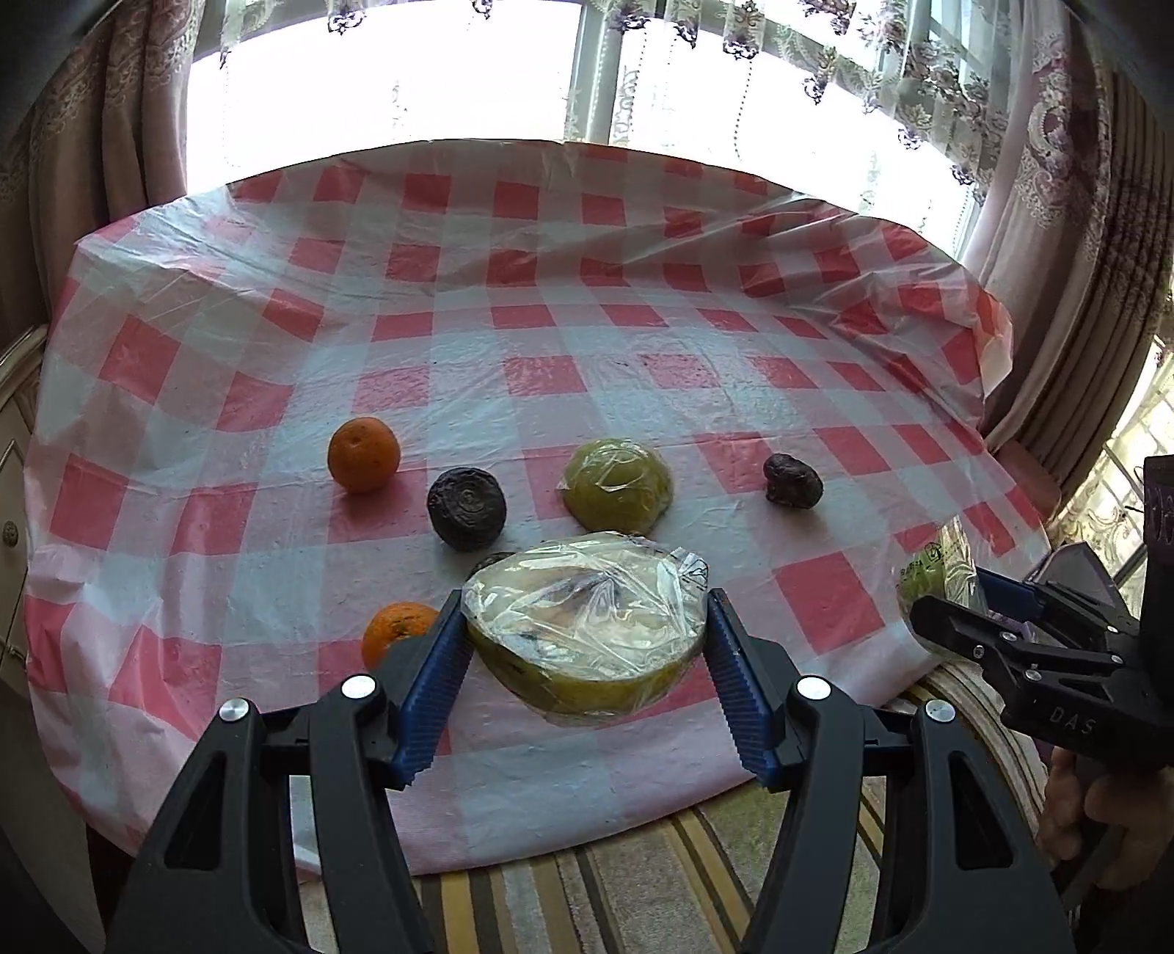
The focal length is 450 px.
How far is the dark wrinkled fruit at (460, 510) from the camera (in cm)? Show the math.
True span: about 3.7 cm
Opposite edges: (431, 520), (504, 496)
Apparent span = sqrt((504 - 431)^2 + (520 - 496)^2) = 77 px
Distance = focal length * true span / apparent span = 450 * 3.7 / 77 = 21.6 cm
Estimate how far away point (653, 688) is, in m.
0.092
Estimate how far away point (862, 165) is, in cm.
60.2
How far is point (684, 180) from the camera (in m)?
0.521
